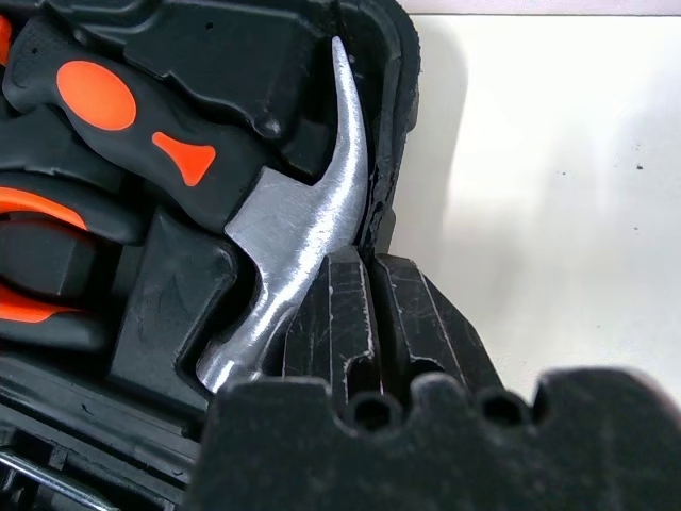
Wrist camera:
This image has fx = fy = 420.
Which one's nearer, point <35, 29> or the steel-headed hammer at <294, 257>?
The steel-headed hammer at <294, 257>.
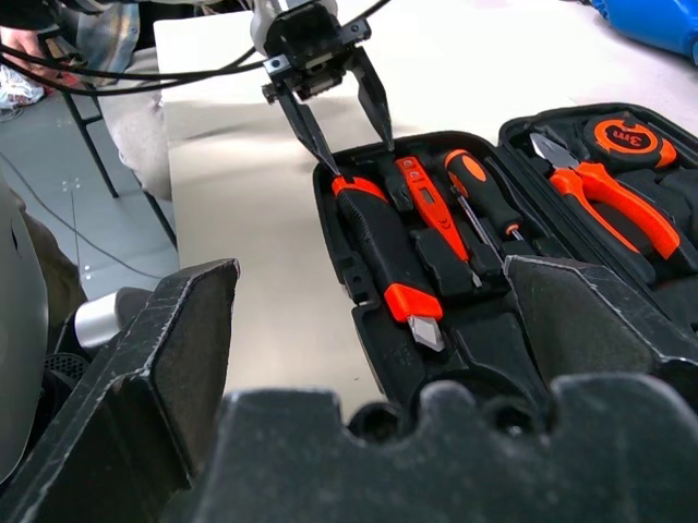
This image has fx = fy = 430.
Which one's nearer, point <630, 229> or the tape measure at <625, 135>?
Point <630, 229>.
